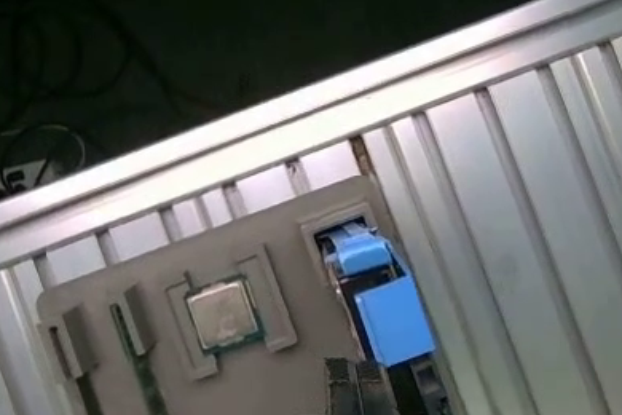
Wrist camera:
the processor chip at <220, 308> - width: 3.3 centimetres.
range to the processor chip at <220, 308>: 34.7 centimetres.
